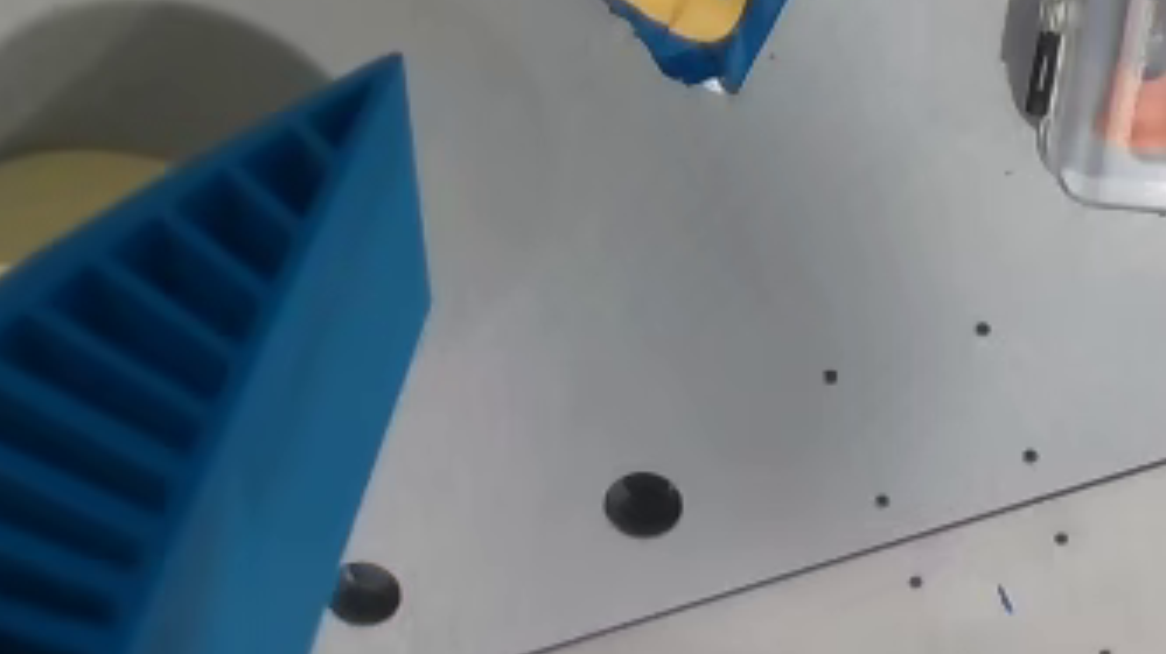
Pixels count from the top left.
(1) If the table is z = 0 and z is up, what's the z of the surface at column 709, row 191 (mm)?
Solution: 0
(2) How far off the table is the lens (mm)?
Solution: 406
